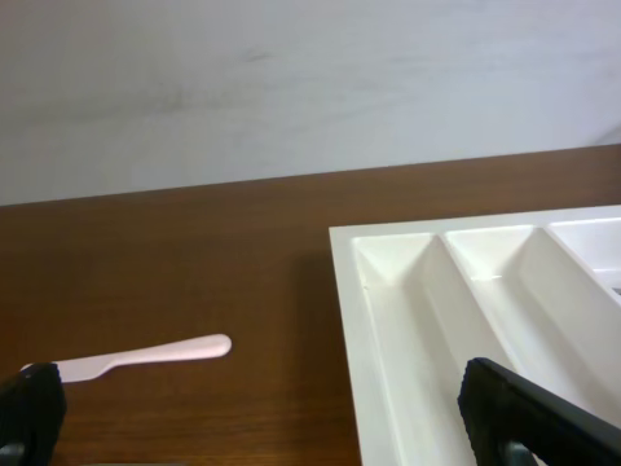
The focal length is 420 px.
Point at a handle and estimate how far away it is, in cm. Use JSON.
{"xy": [205, 347], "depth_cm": 33.2}
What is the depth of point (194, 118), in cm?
56.8
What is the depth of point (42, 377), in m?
0.087
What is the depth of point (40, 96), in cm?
55.8
